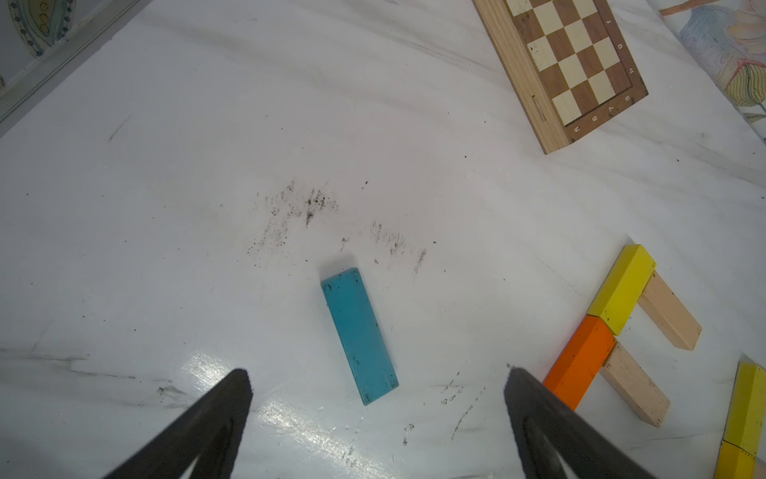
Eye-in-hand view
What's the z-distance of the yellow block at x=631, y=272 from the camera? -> 26.9 cm
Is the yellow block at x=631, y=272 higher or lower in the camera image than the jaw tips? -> higher
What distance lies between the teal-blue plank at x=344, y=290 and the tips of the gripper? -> 10.6 cm
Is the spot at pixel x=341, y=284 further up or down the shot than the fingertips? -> up
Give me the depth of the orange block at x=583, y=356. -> 24.6 cm
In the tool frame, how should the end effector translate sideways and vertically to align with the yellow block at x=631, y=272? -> 25.3 cm right and 6.6 cm down
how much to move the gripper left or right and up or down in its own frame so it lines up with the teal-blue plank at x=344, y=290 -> 2.6 cm left and 3.6 cm down
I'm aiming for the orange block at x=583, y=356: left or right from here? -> right
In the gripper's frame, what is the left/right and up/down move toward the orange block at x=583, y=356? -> 18.7 cm right and 11.7 cm down
